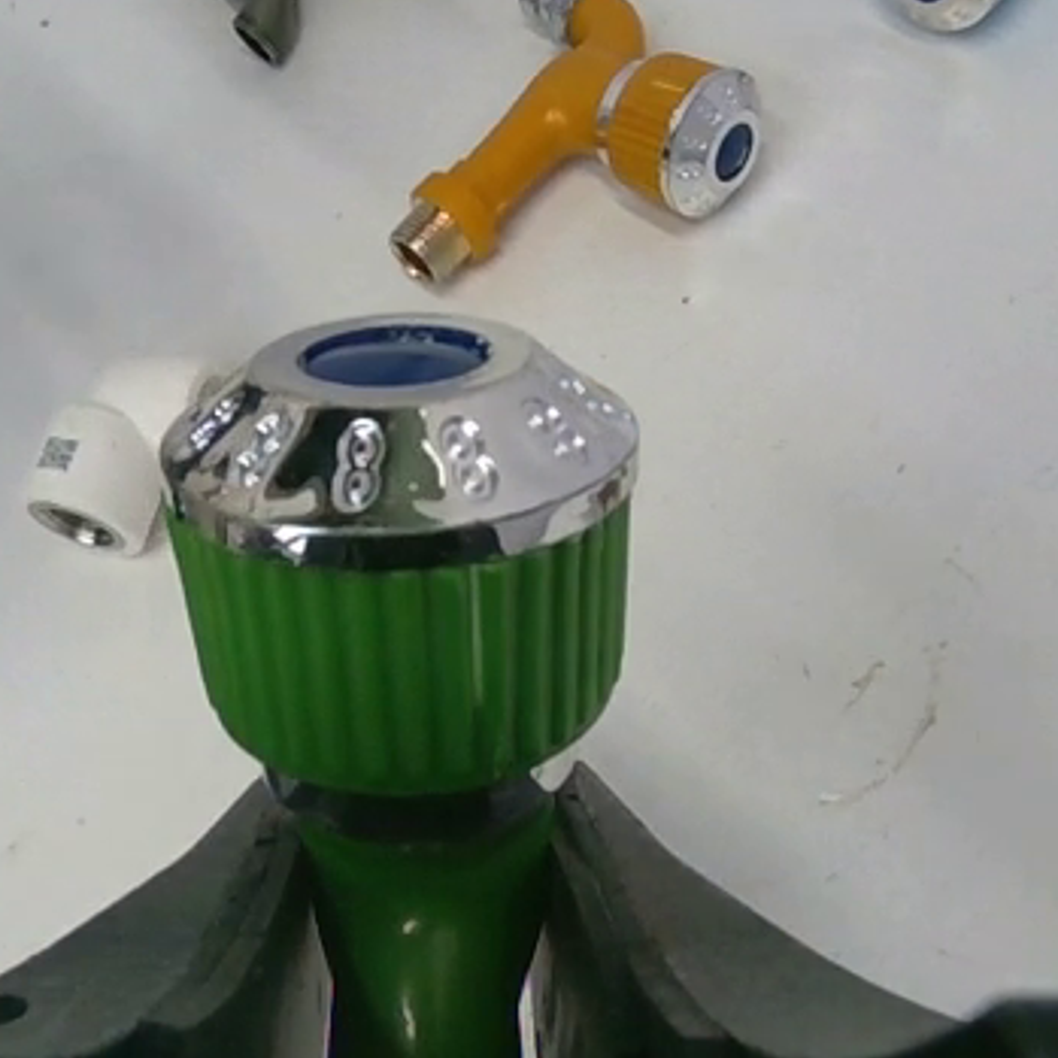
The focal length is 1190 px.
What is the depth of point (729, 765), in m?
0.275
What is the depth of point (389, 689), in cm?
9.2
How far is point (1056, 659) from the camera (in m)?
0.264
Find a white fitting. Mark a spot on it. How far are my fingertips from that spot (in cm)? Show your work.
Where the fingertips would meet: pixel (431, 788), depth ≈ 14.9 cm
White fitting: pixel (92, 489), depth ≈ 31.8 cm
Forward = object depth - fingertip depth = 31.8 - 14.9 = 16.9 cm
Right of the fingertips ≈ -9.3 cm
Down from the fingertips ≈ -6.0 cm
Distance = √(forward² + right² + down²) = √(16.9² + (-9.3)² + (-6.0)²) = 20.2 cm
